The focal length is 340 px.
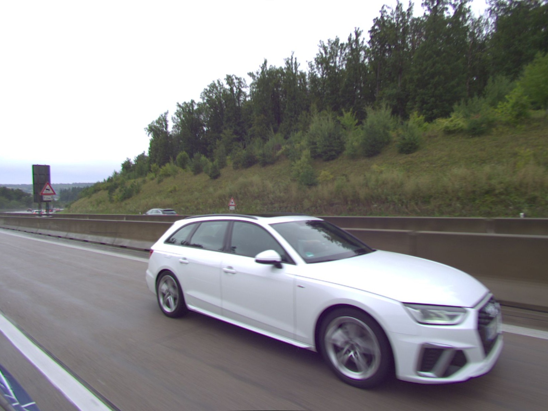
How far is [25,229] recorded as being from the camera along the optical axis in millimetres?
24455

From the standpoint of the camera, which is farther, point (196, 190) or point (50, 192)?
point (196, 190)

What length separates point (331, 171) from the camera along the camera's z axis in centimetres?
4160

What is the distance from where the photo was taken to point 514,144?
30.4 meters

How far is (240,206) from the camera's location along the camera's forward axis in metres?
44.4

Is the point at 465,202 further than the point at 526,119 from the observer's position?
No

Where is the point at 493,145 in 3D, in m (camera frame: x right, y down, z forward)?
(20.22, -5.43, 31.68)

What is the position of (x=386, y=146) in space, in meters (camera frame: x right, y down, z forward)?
(13.64, -6.92, 41.33)

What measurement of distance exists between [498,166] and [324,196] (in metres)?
14.6

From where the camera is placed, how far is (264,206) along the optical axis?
41.1 m

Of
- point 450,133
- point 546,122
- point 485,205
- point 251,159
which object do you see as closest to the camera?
point 485,205

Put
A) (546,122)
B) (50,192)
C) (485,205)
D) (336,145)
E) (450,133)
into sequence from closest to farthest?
(485,205)
(50,192)
(546,122)
(450,133)
(336,145)

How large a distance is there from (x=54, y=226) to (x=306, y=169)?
1154 inches

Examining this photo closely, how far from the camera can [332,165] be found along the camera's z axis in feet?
142

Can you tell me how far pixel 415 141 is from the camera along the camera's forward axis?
36525 millimetres

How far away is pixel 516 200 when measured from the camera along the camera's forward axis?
24636mm

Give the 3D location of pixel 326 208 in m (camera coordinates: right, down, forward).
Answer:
(5.32, 0.26, 34.36)

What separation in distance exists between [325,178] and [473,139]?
15.2 m

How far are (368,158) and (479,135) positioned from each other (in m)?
11.4

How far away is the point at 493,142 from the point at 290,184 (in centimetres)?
2179

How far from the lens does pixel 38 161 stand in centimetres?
2664

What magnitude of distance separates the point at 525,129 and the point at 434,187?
39.4 ft

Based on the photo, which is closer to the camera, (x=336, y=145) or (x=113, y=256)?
(x=113, y=256)
